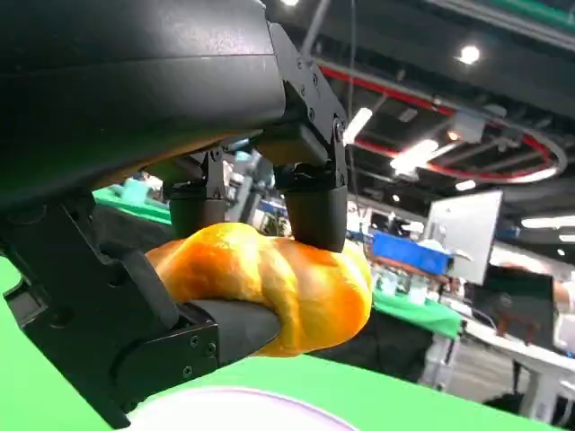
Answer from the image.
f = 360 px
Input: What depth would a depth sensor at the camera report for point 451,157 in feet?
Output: 17.6 feet
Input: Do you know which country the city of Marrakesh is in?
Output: Morocco
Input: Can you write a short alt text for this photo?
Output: A black robotic gripper holds a golden-brown piece of bread above a green table in a busy indoor space.
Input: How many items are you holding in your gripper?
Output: Just one
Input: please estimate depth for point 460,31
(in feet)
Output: 10.1 feet
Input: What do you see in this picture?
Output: I see my black gripper holding a shiny, golden bread item over a bright green surface with a white round dish, with work tables and ceiling lights in the background.
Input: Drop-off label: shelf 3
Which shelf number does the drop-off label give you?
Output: The drop-off label gives shelf 3.
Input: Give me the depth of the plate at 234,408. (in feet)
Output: 0.9 feet
